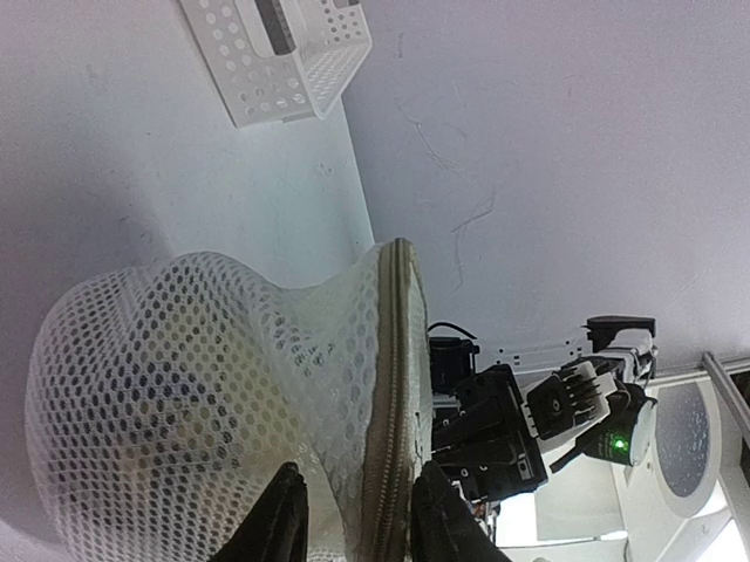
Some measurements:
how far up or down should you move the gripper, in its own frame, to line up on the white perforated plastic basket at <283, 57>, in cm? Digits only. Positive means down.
-12.0
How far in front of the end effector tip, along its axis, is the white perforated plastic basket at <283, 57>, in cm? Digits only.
24.4
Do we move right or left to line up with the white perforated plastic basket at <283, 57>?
left
